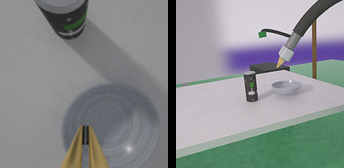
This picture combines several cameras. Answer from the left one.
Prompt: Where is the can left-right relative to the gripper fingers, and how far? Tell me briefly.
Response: Best guess: 2.0 cm to the left.

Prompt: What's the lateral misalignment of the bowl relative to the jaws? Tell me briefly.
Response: Probably 5.0 cm to the right.

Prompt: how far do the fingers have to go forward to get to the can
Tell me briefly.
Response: Roughly 6.8 cm.

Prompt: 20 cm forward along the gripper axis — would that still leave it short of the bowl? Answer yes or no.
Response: no

